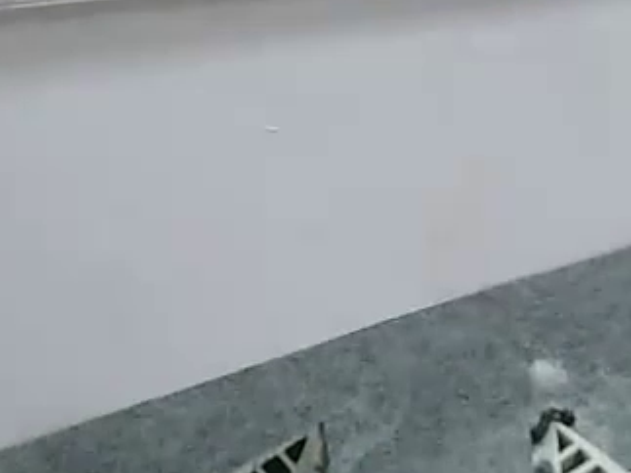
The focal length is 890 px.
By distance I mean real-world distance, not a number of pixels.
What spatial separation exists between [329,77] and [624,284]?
29.1cm

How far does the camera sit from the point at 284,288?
1.777ft

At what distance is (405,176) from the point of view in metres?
0.539

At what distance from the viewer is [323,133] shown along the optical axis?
49.3cm

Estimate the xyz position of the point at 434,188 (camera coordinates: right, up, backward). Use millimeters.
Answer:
(75, 30, -555)

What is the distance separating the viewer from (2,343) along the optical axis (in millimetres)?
468

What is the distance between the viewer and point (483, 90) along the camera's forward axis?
0.527m

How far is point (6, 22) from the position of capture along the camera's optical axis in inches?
14.82

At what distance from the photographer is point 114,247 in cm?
47.1

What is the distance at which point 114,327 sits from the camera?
0.495 m

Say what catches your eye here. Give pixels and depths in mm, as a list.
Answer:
- white wall (323, 176): 509 mm

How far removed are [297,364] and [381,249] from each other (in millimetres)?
98

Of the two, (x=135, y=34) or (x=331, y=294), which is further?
(x=331, y=294)

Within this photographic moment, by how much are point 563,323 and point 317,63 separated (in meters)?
0.250

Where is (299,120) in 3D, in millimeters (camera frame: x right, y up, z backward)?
(-8, 62, -481)

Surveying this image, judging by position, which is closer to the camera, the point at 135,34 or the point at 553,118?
the point at 135,34

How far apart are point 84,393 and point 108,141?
15.7 cm
